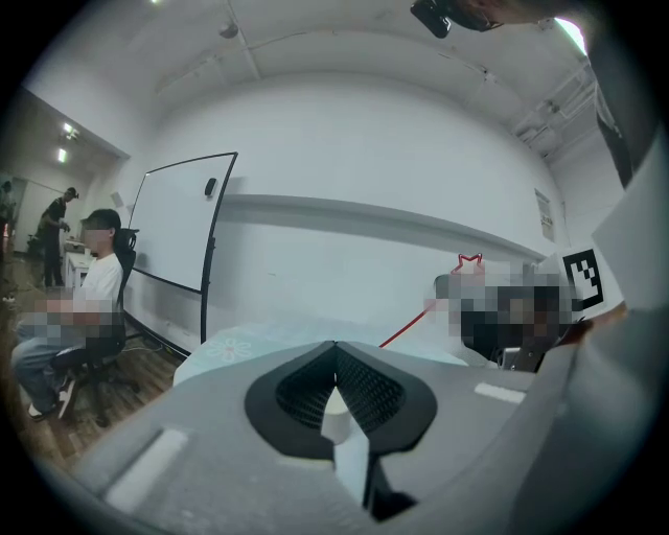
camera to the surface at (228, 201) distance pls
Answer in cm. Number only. 106.2
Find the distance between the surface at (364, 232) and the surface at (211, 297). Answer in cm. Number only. 128.8
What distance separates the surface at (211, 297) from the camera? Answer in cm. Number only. 106.3
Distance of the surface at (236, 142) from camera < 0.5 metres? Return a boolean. false
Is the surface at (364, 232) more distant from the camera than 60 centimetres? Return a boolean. true
